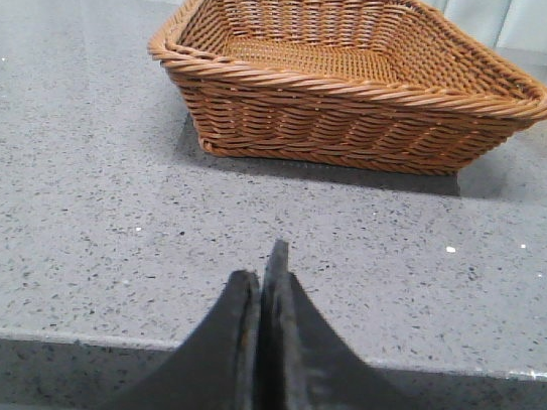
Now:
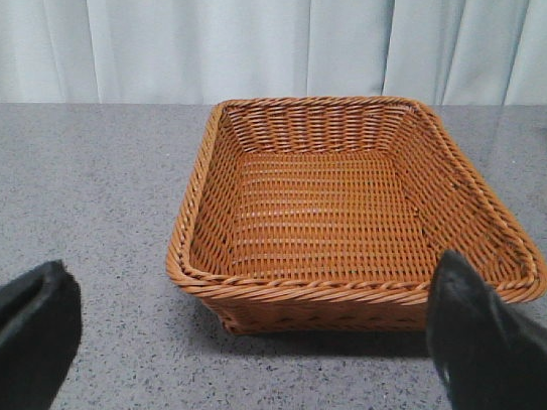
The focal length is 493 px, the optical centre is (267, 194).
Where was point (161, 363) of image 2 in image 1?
[132, 165]
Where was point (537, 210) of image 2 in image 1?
hidden
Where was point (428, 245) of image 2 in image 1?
hidden
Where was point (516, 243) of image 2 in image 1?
[525, 82]
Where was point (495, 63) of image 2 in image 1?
[492, 1]
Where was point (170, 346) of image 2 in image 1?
[143, 155]
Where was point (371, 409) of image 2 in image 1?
[359, 220]
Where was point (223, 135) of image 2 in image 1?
[214, 3]
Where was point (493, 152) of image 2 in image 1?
hidden
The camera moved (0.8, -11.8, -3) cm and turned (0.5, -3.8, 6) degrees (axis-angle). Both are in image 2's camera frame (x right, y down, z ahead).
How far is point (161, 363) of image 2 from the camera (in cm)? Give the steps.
Same point in image 1: (132, 165)
Lens distortion: small
Without the rotation = (132, 165) rotated by (-0.5, 3.8, -6) degrees = (165, 182)
Shift in y = 182 - 363 = -181 px
Pixels from centre = 182 - 194 = -12 px
Depth = (focal length · move down - pixels from centre · move ahead) / shift = (493 · (-11.8) - (-12) · (-3)) / (-181) = (-5817.4 - 36) / (-181) = -5853.4 / (-181) = 32.3 cm
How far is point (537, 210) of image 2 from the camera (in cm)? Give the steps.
Same point in image 1: hidden, so can't triangulate
Depth ≈ 49.2 cm
